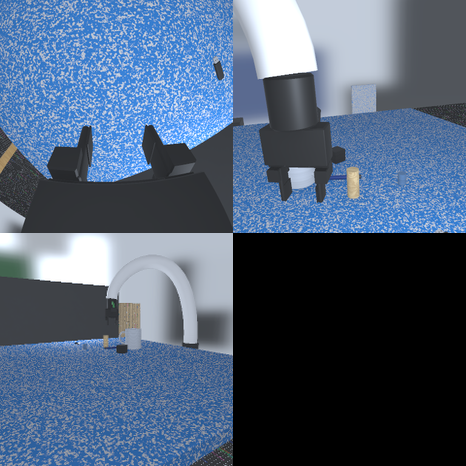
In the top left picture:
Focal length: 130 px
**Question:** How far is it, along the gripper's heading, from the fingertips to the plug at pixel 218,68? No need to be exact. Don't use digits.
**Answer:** Eleven centimetres

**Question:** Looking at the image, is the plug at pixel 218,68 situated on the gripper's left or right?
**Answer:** Right

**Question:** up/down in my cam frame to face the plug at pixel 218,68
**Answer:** Up

